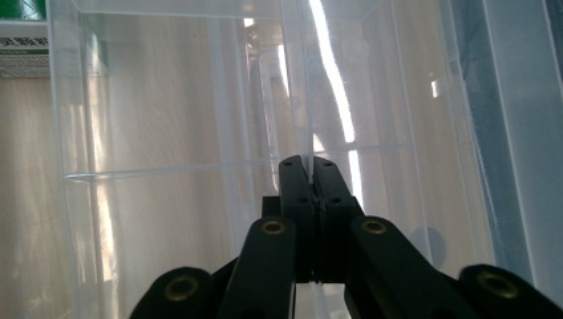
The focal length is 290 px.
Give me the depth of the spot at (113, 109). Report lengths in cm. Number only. 24.7
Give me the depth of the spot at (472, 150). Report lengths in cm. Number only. 32.9
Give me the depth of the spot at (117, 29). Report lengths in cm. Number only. 25.2
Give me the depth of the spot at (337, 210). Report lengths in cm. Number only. 7.8
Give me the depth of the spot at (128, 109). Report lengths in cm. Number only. 25.0
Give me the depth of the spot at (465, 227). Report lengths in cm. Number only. 31.8
